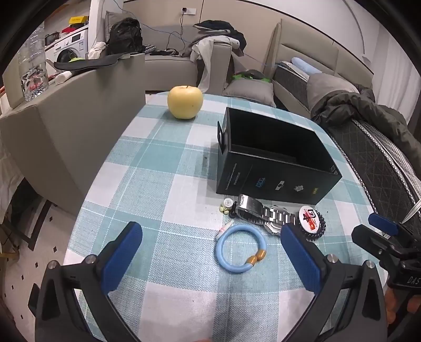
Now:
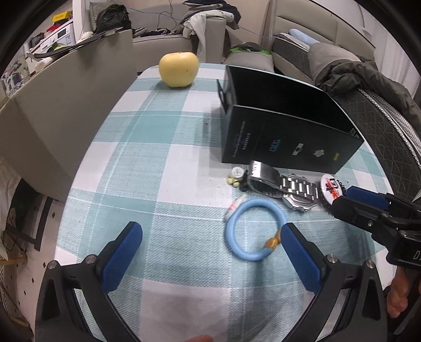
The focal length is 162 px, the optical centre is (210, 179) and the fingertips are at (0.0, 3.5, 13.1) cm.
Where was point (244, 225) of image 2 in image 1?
[231, 244]
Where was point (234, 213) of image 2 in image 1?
[223, 234]
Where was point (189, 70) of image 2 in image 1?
[194, 106]
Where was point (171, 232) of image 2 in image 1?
[172, 246]
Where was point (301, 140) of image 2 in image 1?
[283, 178]
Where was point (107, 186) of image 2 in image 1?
[119, 203]
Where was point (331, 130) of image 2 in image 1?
[310, 170]
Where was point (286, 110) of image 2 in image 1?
[275, 150]
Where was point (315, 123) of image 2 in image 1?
[295, 165]
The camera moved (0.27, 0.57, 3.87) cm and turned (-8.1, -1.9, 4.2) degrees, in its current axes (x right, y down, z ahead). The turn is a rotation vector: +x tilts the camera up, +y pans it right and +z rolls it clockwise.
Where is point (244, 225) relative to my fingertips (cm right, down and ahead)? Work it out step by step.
In image 1: (231, 244)
Lens distortion: small
With the camera's turn undone = (231, 244) rotated by (8.1, 1.9, -4.2) degrees = (239, 217)
Shift in y = 217 - 225 = -8 px, too small to triangulate
Depth by eye ≈ 13.8 cm
Right of the camera ≈ 3.1 cm
Down from the camera ≈ 4.1 cm
Offset = (right, down, depth) - fingertips = (3.1, 4.1, 13.8) - (0.0, 3.5, 13.1) = (3.1, 0.6, 0.7) cm
Between the fingers? maybe
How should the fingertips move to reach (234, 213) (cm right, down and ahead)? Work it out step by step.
In image 1: (223, 234)
Lens distortion: small
With the camera's turn undone = (223, 234) rotated by (8.1, 1.9, -4.2) degrees = (231, 208)
Shift in y = 208 - 213 = -5 px, too small to triangulate
Depth by eye ≈ 13.6 cm
Right of the camera = (x - centre x) * depth / focal length = (234 - 210) * 13.6 / 162 = 2.0 cm
Down from the camera = (y - centre y) * depth / focal length = (213 - 179) * 13.6 / 162 = 2.9 cm
Offset = (right, down, depth) - fingertips = (2.0, 2.9, 13.6) - (0.0, 3.5, 13.1) = (2.0, -0.6, 0.5) cm
Between the fingers? maybe
